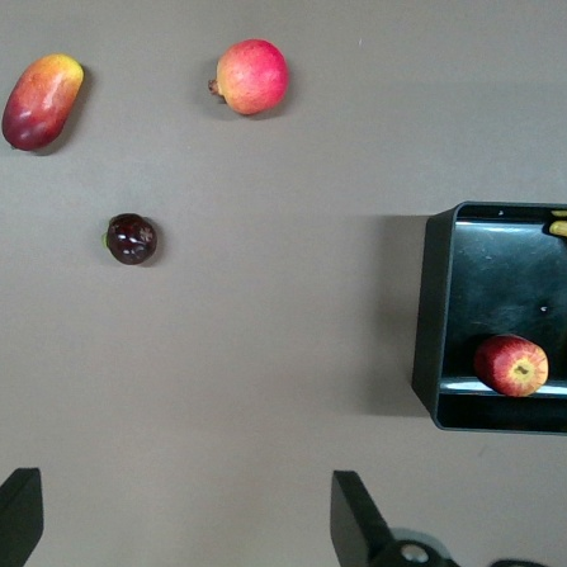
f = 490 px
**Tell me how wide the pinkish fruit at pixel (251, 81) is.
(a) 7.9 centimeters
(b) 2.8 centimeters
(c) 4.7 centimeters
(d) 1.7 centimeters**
(a) 7.9 centimeters

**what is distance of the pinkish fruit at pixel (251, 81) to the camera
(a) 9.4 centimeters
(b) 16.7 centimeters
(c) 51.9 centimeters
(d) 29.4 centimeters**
(c) 51.9 centimeters

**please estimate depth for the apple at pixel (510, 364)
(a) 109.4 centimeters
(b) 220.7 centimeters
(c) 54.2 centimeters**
(c) 54.2 centimeters

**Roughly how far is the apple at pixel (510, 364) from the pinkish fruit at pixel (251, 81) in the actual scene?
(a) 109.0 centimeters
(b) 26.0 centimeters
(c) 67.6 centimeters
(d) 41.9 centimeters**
(d) 41.9 centimeters

